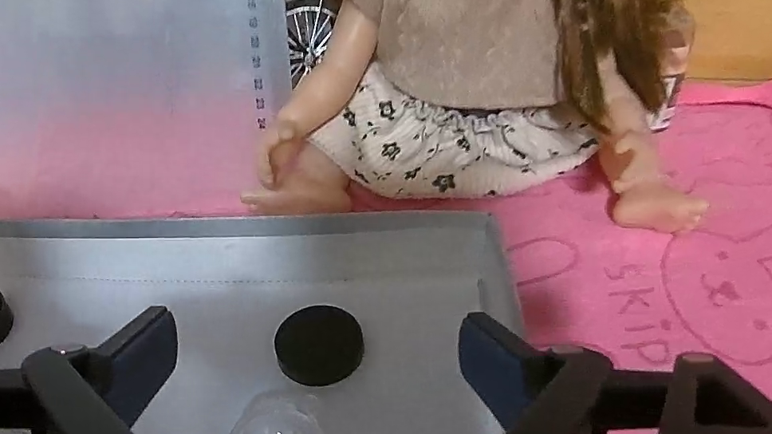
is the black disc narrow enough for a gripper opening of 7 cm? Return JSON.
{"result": true}
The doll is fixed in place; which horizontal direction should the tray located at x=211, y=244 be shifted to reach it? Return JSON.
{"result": "right"}
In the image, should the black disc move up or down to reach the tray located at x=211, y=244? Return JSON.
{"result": "up"}
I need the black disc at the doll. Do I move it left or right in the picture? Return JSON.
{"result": "right"}
